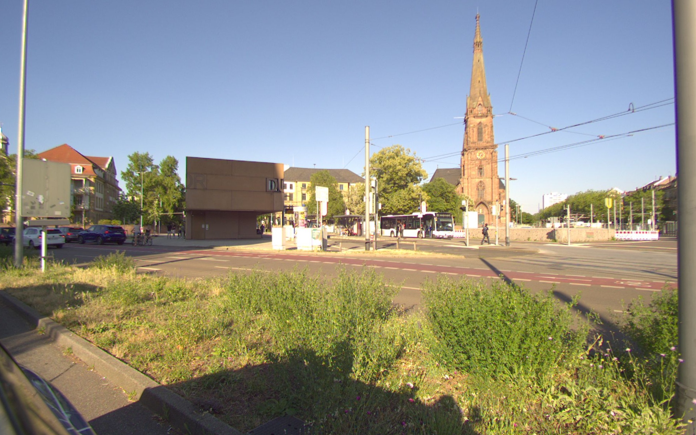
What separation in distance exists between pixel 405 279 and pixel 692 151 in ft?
27.2

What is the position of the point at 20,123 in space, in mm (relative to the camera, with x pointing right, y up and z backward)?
(-10730, 3009, -11750)

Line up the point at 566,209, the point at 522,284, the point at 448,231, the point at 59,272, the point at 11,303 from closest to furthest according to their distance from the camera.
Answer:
the point at 11,303, the point at 522,284, the point at 59,272, the point at 566,209, the point at 448,231

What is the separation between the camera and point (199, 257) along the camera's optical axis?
18.3m

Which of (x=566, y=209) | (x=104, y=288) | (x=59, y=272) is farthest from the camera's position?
(x=566, y=209)

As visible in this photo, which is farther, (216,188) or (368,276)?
(216,188)

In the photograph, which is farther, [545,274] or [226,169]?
[226,169]

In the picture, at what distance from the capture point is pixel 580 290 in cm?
846

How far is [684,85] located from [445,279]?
837 cm

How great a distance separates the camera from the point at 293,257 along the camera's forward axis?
17.3 metres

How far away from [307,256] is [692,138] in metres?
16.1

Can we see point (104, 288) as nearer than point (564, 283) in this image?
Yes

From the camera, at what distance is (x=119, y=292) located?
25.9ft

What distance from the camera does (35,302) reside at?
247 inches

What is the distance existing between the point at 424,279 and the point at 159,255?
15.4 m

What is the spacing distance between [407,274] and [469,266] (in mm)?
3605

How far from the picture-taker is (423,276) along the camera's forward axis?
35.8 ft

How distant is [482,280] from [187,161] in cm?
3003

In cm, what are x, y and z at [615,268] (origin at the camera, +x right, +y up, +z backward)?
(957, -178, -1317)

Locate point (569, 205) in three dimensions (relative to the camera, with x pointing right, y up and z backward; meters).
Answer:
(19.51, 1.06, -32.34)

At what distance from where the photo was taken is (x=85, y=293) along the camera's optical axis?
760 cm

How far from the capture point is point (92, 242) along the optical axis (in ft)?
95.2

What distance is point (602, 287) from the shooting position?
28.7ft
